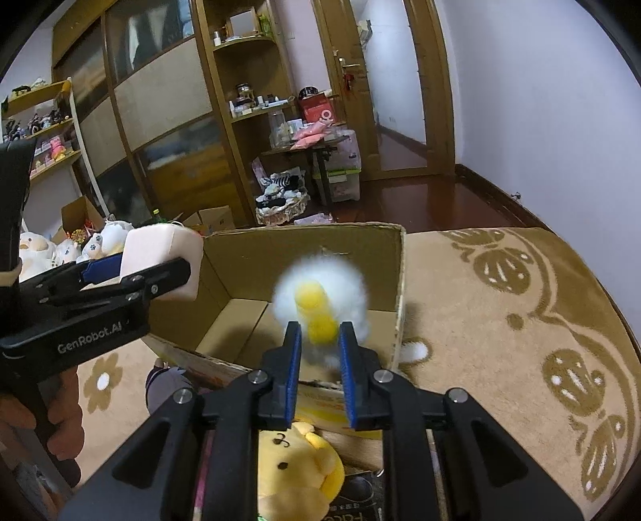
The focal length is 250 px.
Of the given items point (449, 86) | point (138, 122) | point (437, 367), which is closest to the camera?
point (437, 367)

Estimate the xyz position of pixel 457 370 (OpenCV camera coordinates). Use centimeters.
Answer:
(13.0, 9.8, 19.1)

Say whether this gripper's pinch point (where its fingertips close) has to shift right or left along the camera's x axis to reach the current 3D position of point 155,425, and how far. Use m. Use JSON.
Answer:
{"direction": "left", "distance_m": 0.049}

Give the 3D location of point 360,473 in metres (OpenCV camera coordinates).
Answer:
(0.029, 0.148, 0.128)

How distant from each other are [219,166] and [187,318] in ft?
4.11

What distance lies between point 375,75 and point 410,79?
0.27 meters

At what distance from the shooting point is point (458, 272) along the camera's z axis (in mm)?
289

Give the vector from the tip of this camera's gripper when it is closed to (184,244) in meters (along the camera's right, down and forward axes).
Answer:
(-0.095, -0.052, 0.024)

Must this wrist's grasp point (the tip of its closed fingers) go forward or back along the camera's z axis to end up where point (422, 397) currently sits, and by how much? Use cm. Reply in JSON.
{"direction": "back", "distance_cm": 5.9}

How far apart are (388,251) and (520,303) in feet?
0.62

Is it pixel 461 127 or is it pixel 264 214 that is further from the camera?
pixel 461 127

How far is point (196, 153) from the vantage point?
48.41 inches

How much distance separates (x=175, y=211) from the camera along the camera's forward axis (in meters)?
1.43

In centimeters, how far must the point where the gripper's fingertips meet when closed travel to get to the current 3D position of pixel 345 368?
4.2

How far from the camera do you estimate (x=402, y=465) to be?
0.137ft

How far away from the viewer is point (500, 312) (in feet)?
0.73

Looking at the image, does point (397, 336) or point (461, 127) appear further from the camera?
point (461, 127)

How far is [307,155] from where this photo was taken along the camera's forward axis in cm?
142.8

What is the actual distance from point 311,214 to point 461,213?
3.006ft

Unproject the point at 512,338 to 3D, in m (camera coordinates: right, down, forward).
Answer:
(0.202, 0.076, 0.192)

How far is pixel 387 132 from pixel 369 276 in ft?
6.09

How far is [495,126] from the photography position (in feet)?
3.52

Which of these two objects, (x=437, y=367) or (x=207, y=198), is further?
(x=207, y=198)

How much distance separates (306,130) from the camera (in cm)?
101.5

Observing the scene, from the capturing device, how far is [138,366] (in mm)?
267

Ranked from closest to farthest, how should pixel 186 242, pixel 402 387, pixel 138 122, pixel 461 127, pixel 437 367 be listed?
pixel 402 387 < pixel 186 242 < pixel 437 367 < pixel 138 122 < pixel 461 127

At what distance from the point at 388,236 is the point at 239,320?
214 mm
